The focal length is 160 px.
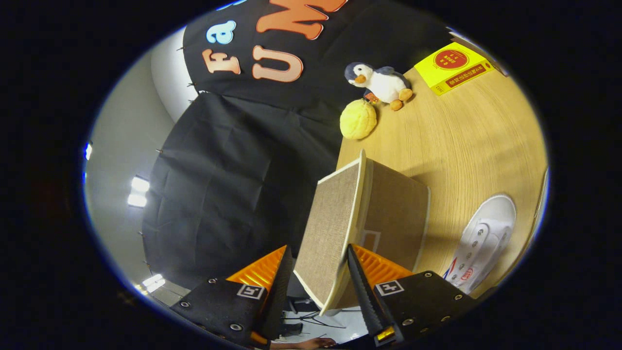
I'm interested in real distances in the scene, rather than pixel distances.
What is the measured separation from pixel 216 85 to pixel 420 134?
133.3cm

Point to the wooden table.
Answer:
[466, 146]

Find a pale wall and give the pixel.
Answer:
(116, 160)

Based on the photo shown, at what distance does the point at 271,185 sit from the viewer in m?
1.05

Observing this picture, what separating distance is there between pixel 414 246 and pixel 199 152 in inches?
50.89

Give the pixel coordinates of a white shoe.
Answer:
(486, 238)

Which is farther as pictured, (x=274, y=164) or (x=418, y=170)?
(x=274, y=164)

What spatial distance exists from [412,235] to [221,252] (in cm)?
118.4

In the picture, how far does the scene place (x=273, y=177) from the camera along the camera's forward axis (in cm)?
105.5

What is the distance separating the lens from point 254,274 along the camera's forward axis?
8.3cm

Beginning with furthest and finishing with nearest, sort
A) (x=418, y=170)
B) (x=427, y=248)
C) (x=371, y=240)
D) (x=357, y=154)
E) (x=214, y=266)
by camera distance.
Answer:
(x=214, y=266) > (x=357, y=154) > (x=418, y=170) > (x=427, y=248) > (x=371, y=240)

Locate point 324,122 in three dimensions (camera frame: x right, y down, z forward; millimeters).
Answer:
(62, -481, 1066)

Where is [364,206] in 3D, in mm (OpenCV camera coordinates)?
(55, 32, 174)

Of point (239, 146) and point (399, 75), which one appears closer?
point (399, 75)

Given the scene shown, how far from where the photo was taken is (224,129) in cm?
98.2

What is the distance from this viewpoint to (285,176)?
1.07m

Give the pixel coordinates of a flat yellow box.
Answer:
[453, 67]

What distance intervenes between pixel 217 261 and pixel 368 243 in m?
1.21

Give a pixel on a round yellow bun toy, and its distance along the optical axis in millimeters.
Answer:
(357, 118), 492 millimeters

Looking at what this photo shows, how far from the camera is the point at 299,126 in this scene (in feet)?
3.42

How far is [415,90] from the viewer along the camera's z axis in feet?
1.10

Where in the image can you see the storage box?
[396,214]

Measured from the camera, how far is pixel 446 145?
0.23 m
